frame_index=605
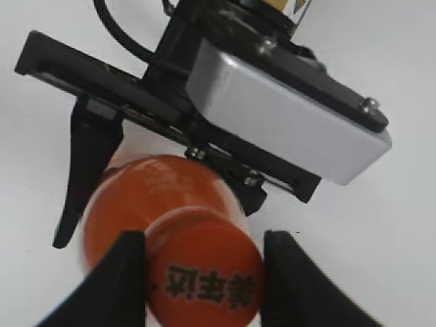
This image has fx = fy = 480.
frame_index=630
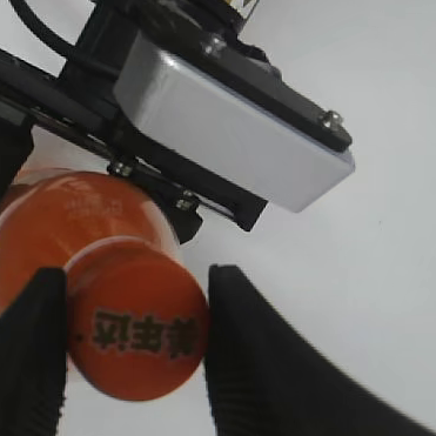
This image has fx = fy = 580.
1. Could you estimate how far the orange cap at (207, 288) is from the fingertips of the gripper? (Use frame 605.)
0.012 meters
